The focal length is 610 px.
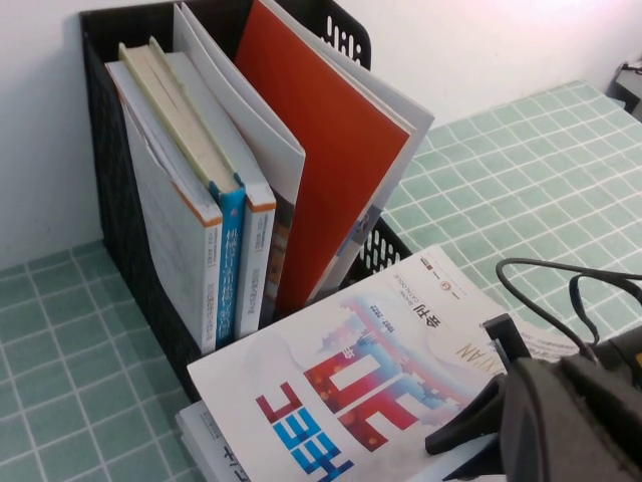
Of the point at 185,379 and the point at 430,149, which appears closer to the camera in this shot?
the point at 185,379

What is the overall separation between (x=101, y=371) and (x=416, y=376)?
0.313m

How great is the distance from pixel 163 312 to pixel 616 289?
1.880 ft

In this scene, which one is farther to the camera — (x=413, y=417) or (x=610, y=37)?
(x=610, y=37)

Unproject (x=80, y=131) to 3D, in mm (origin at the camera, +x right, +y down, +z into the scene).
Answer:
(-232, -113, 592)

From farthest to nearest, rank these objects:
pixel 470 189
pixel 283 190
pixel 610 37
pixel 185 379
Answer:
pixel 610 37, pixel 470 189, pixel 185 379, pixel 283 190

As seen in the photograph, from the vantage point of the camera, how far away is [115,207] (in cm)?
61.0

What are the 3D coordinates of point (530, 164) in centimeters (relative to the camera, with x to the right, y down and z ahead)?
(31.8, -12.8, 94.0)

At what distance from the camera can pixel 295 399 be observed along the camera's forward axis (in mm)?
517

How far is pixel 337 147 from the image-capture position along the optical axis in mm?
513

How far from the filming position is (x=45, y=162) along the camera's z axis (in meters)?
0.597

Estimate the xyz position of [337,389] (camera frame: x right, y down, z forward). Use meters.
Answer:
(0.013, 0.122, 0.529)

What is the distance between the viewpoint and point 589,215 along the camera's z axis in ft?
2.898

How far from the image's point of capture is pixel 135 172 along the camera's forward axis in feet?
1.659

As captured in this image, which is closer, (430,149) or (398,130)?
(398,130)

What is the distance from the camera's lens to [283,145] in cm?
43.1

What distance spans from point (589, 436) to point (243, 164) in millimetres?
368

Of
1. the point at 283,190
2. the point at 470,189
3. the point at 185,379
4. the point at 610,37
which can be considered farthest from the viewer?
the point at 610,37

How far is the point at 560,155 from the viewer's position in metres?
0.968

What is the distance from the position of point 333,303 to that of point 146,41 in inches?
11.43

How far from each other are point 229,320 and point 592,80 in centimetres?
93.3

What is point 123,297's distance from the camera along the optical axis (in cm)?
67.5

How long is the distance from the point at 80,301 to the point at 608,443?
2.146ft
